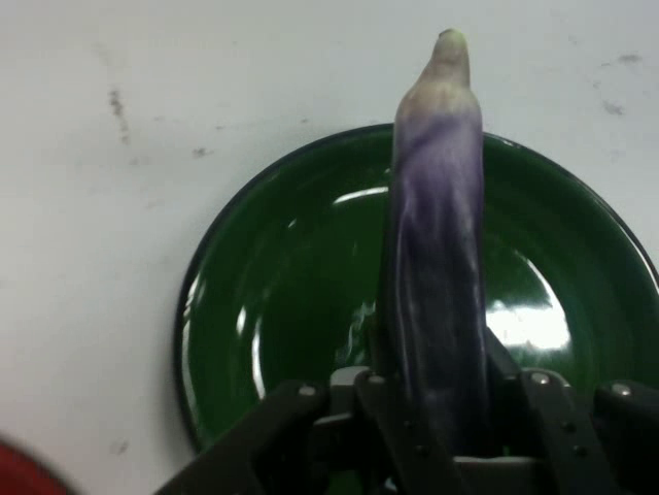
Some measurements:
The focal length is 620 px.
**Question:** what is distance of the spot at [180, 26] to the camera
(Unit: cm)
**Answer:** 38.3

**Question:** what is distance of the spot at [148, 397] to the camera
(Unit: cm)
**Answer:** 29.9

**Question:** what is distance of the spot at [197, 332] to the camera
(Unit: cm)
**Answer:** 27.9

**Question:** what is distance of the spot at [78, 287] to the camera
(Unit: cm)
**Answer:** 31.9

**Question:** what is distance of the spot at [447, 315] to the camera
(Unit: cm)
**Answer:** 15.1

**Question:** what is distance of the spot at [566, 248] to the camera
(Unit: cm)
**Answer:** 31.7

